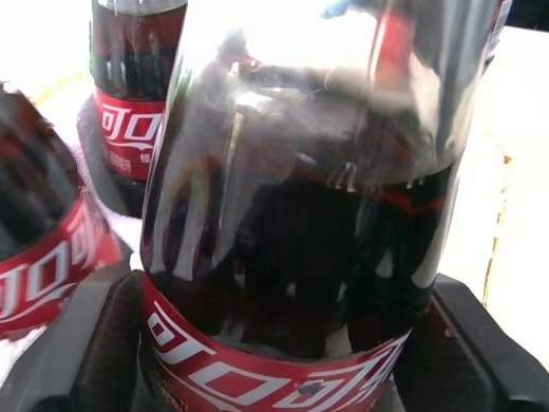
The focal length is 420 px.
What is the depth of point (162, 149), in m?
0.065
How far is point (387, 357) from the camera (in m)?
0.065
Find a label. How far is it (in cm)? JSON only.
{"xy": [262, 406], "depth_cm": 6.3}
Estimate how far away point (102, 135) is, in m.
0.162
